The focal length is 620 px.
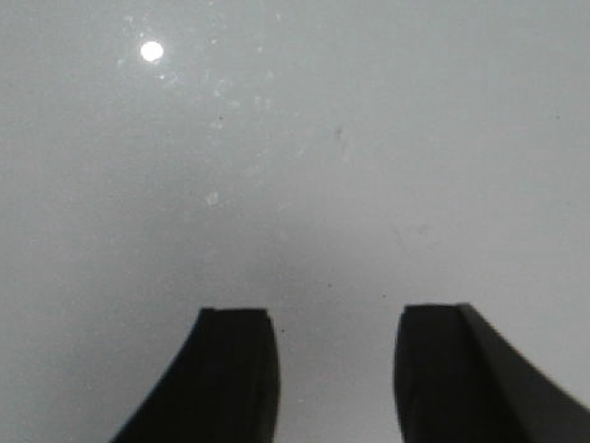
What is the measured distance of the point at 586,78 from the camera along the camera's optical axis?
0.31 metres

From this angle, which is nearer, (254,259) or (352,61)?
(254,259)

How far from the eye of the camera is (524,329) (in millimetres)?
275

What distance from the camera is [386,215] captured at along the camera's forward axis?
29.1 cm

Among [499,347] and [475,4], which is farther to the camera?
[475,4]

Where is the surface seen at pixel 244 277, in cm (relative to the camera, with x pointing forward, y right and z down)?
(28.5, -2.3, 2.5)

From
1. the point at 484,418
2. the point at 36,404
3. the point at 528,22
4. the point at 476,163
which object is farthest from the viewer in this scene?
the point at 528,22

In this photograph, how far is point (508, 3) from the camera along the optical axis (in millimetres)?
321

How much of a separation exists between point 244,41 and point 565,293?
19.7cm

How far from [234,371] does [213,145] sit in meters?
0.22

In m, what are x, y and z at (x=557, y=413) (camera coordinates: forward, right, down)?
(0.079, 0.033, 0.024)

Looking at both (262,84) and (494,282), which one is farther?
(262,84)

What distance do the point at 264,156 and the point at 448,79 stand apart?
0.332 ft

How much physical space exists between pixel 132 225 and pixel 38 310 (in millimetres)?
53

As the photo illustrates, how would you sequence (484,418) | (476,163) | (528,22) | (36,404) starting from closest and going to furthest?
(484,418) → (36,404) → (476,163) → (528,22)

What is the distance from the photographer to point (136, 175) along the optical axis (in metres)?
0.30

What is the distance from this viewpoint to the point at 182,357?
9.8 cm

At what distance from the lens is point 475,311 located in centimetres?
10.7

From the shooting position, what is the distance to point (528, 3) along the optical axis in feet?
1.05

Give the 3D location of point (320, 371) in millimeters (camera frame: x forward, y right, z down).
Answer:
(273, 11, 64)

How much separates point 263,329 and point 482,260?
0.20 metres

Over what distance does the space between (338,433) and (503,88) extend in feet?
0.60

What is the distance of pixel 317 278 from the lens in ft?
0.93
